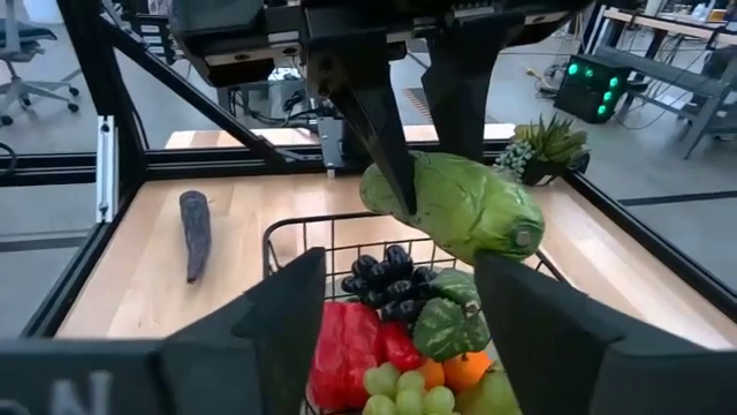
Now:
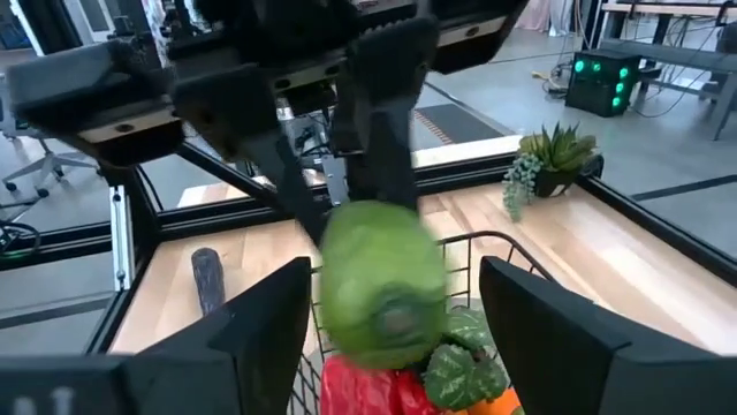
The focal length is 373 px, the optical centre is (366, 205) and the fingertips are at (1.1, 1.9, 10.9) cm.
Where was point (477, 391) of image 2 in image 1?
[461, 343]
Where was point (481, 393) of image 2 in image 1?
[465, 346]
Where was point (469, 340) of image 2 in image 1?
[461, 296]
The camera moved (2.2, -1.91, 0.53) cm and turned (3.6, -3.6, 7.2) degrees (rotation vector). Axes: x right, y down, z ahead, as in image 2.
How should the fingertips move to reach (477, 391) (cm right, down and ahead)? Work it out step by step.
Match in image 1: (461, 343)
Lens distortion: small
With the camera's turn undone = (461, 343) rotated by (-3.6, 3.6, -7.2) degrees = (508, 358)
Disparity in y = 358 - 391 = -33 px
Pixels from centre = 358 - 205 = 153 px
Depth = (focal length * move down - pixels from centre * move ahead) / disparity = (373 * (-1.91) - 153 * 0.53) / (-33) = (-712.43 - 81.09) / (-33) = -793.52 / (-33) = 24.0 cm
Right of the camera = (x - centre x) * depth / focal length = (477 - 366) * 24.0 / 373 = 7.1 cm
Down from the camera = (y - centre y) * depth / focal length = (391 - 205) * 24.0 / 373 = 12.0 cm
Offset = (right, down, depth) - fingertips = (7.1, 12.0, 24.0) - (1.1, 1.9, 10.9) = (6.0, 10.1, 13.1) cm
Between the fingers? no
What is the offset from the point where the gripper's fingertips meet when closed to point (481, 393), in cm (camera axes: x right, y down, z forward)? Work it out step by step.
Match in image 1: (465, 346)
Lens distortion: small
With the camera's turn undone = (465, 346) rotated by (-3.6, 3.6, -7.2) degrees = (513, 361)
Disparity in x = 513 - 481 = 32 px
Pixels from centre = 513 - 366 = 147 px
Depth = (focal length * move right - pixels from centre * move ahead) / disparity = (373 * 2.2 - 147 * 0.53) / 32 = (820.6 - 77.91) / 32 = 742.69 / 32 = 23.2 cm
Right of the camera = (x - centre x) * depth / focal length = (481 - 366) * 23.2 / 373 = 7.2 cm
Down from the camera = (y - centre y) * depth / focal length = (393 - 205) * 23.2 / 373 = 11.7 cm
Offset = (right, down, depth) - fingertips = (7.2, 11.7, 23.2) - (1.1, 1.9, 10.9) = (6.1, 9.8, 12.3) cm
Between the fingers? no
